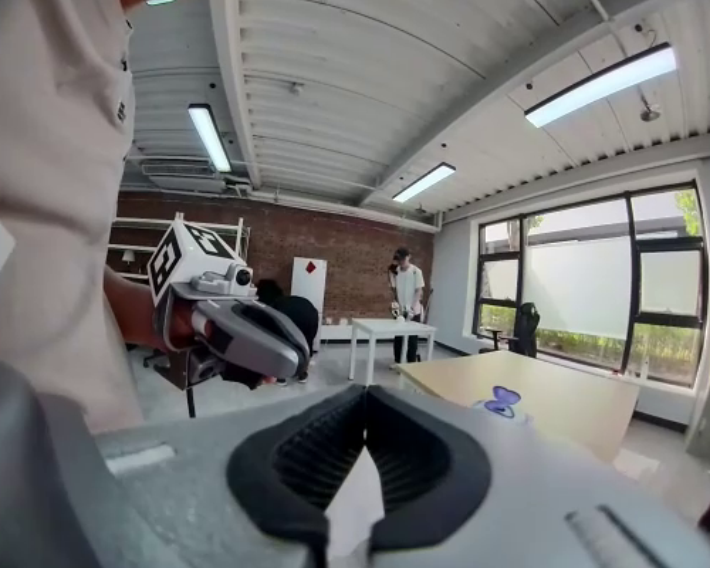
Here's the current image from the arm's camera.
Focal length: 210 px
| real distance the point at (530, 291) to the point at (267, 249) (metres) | 4.65 |
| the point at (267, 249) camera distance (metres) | 3.77 |
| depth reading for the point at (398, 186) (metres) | 3.51 |
